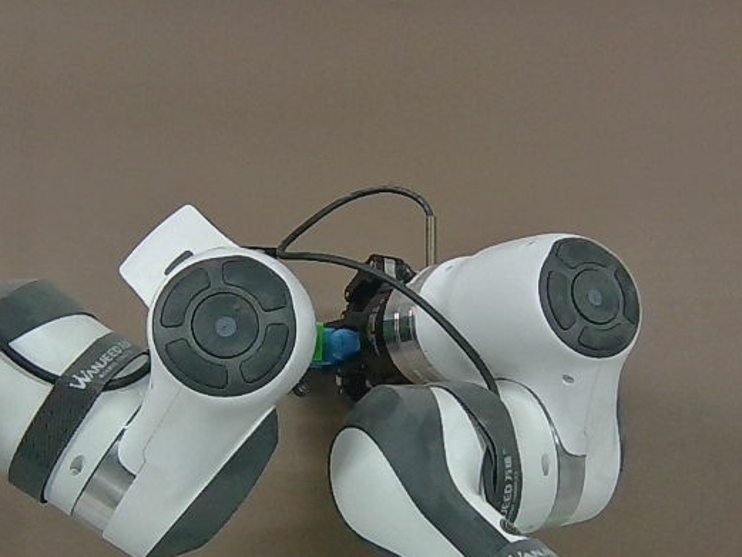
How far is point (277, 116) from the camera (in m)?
0.888
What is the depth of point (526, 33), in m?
0.894
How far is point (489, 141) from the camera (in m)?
0.884
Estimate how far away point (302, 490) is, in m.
0.848
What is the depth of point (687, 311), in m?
0.870
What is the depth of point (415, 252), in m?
0.877
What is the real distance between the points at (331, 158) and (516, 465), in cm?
44.0
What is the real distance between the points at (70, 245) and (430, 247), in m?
0.325
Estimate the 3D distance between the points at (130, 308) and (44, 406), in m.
0.397
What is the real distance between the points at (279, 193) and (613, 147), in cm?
30.5
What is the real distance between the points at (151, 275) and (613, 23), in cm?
53.0
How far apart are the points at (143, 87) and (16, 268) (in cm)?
20.0
